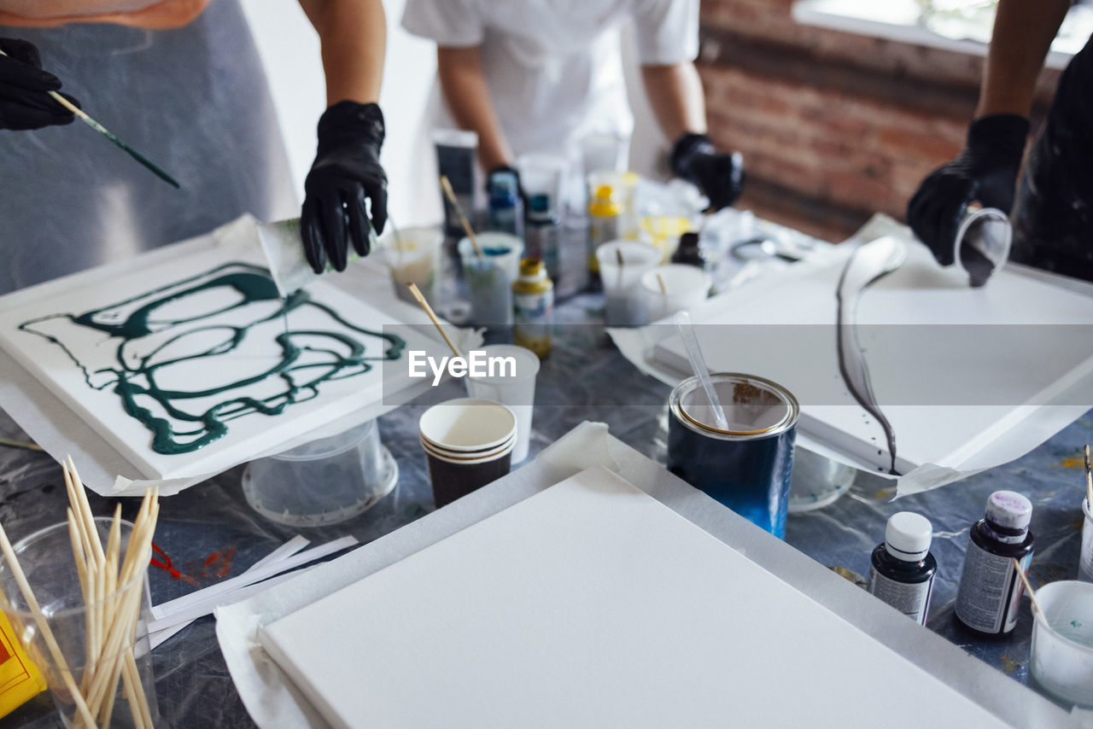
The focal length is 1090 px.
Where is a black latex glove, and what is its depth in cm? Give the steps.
Pixel: (343, 185)
Edges: (319, 272), (359, 104)
Apparent span = √((359 − 319)² + (272 − 104)²) = 173 px
Physical span ≈ 16.3 cm
Distance = focal length × physical span / apparent span = 1090 × 16.3 / 173 = 102.7 cm
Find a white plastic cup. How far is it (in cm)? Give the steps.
Pixel: (511, 390)
Edges: (502, 344), (523, 461)
Apparent span = √((523 − 502)² + (461 − 344)²) = 119 px
Physical span ≈ 10.0 cm
Distance = focal length × physical span / apparent span = 1090 × 10.0 / 119 = 91.6 cm
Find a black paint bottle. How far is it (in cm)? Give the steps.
Pixel: (996, 565)
Edges: (980, 632), (1011, 491)
Apparent span = √((1011 − 980)² + (632 − 491)²) = 144 px
Physical span ≈ 9.8 cm
Distance = focal length × physical span / apparent span = 1090 × 9.8 / 144 = 74.2 cm
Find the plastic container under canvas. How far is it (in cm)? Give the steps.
Pixel: (323, 479)
Edges: (247, 498), (394, 460)
Apparent span = √((394 − 247)² + (498 − 460)²) = 152 px
Physical span ≈ 12.3 cm
Distance = focal length × physical span / apparent span = 1090 × 12.3 / 152 = 88.2 cm
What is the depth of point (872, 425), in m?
0.895
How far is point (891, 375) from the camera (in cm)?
97.2
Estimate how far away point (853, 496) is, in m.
0.895
